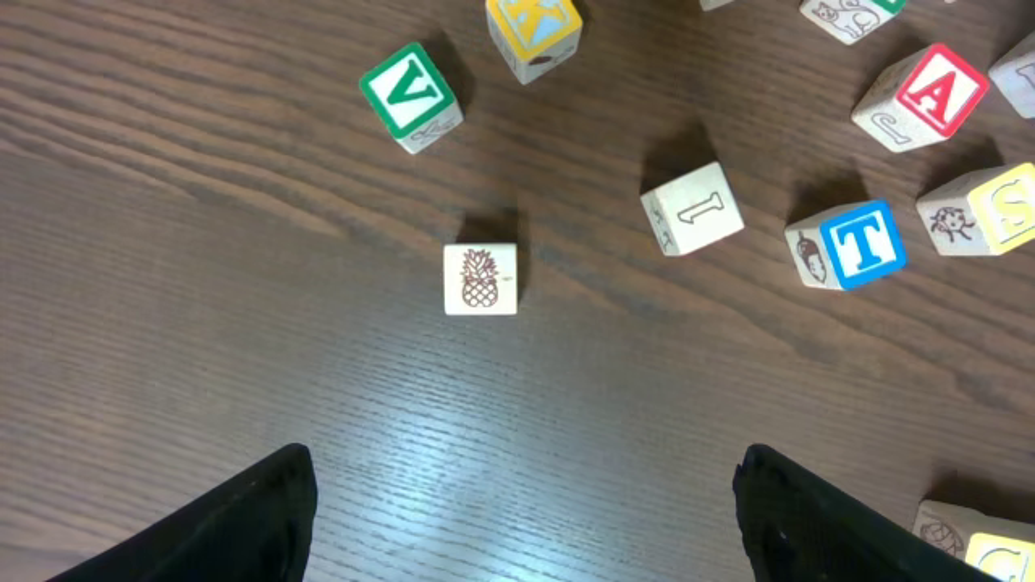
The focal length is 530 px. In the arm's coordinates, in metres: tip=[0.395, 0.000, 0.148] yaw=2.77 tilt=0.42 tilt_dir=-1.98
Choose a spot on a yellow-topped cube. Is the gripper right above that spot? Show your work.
Yellow-topped cube: pixel (534, 25)
Going straight down, the gripper lands at: (513, 350)
Gap right in the image ~ 0.008 m
Gap up in the image ~ 0.137 m
Image right, in the arm's axes = (cos(yaw), sin(yaw)) = (cos(2.77), sin(2.77)) = (-0.932, 0.363)
Image up, in the arm's axes = (-sin(yaw), cos(yaw)) = (-0.363, -0.932)
Move = gap right * image right + gap up * image up = 0.008 * (-0.932, 0.363) + 0.137 * (-0.363, -0.932) = (-0.057, -0.125) m
Target = tip + move = (0.395, 0.000) + (-0.057, -0.125) = (0.338, -0.125) m
Distance to move = sqrt((-0.057)**2 + (-0.125)**2) = 0.137 m
Lined up (within 0.02 m)? 0.137 >= 0.02, so no
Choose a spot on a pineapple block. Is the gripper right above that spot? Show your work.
Pineapple block: pixel (479, 265)
Going straight down, the gripper lands at: (513, 350)
Gap right in the image ~ -0.014 m
Gap up in the image ~ 0.039 m
Image right, in the arm's axes = (cos(yaw), sin(yaw)) = (cos(2.77), sin(2.77)) = (-0.932, 0.363)
Image up, in the arm's axes = (-sin(yaw), cos(yaw)) = (-0.363, -0.932)
Move = gap right * image right + gap up * image up = -0.014 * (-0.932, 0.363) + 0.039 * (-0.363, -0.932) = (-0.001, -0.041) m
Target = tip + move = (0.395, 0.000) + (-0.001, -0.041) = (0.394, -0.041) m
Distance to move = sqrt((-0.001)**2 + (-0.041)**2) = 0.041 m
Lined up (within 0.02 m)? 0.041 >= 0.02, so no
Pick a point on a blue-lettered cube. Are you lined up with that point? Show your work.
Blue-lettered cube: pixel (846, 241)
Going straight down, the gripper lands at: (513, 350)
Gap right in the image ~ 0.138 m
Gap up in the image ~ 0.051 m
Image right, in the arm's axes = (cos(yaw), sin(yaw)) = (cos(2.77), sin(2.77)) = (-0.932, 0.363)
Image up, in the arm's axes = (-sin(yaw), cos(yaw)) = (-0.363, -0.932)
Move = gap right * image right + gap up * image up = 0.138 * (-0.932, 0.363) + 0.051 * (-0.363, -0.932) = (-0.147, 0.003) m
Target = tip + move = (0.395, 0.000) + (-0.147, 0.003) = (0.248, 0.003) m
Distance to move = sqrt((-0.147)**2 + 0.003**2) = 0.147 m
Lined up (within 0.02 m)? 0.147 >= 0.02, so no
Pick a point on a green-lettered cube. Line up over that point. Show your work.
Green-lettered cube: pixel (405, 88)
Going straight down, the gripper lands at: (513, 350)
Gap right in the image ~ -0.045 m
Gap up in the image ~ 0.112 m
Image right, in the arm's axes = (cos(yaw), sin(yaw)) = (cos(2.77), sin(2.77)) = (-0.932, 0.363)
Image up, in the arm's axes = (-sin(yaw), cos(yaw)) = (-0.363, -0.932)
Move = gap right * image right + gap up * image up = -0.045 * (-0.932, 0.363) + 0.112 * (-0.363, -0.932) = (0.001, -0.121) m
Target = tip + move = (0.395, 0.000) + (0.001, -0.121) = (0.396, -0.121) m
Distance to move = sqrt(0.001**2 + (-0.121)**2) = 0.121 m
Already lined up (within 0.02 m)? 0.121 >= 0.02, so no
